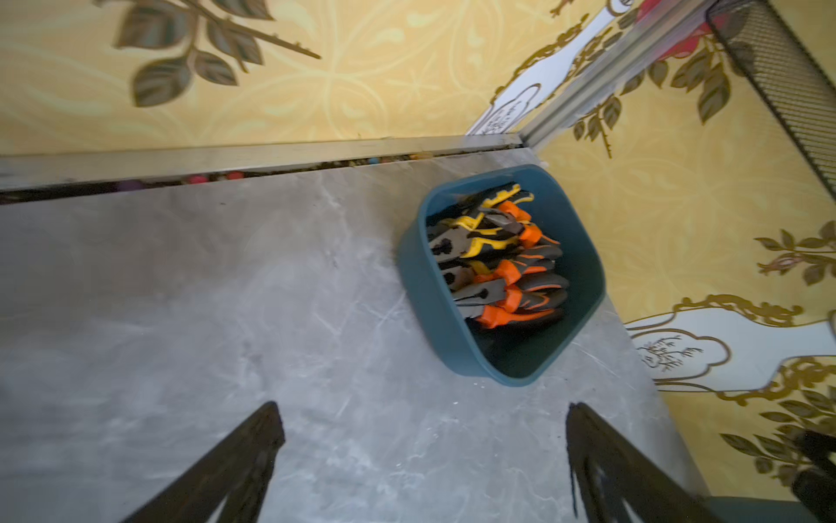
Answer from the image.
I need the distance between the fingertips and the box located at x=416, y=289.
15.6 centimetres.
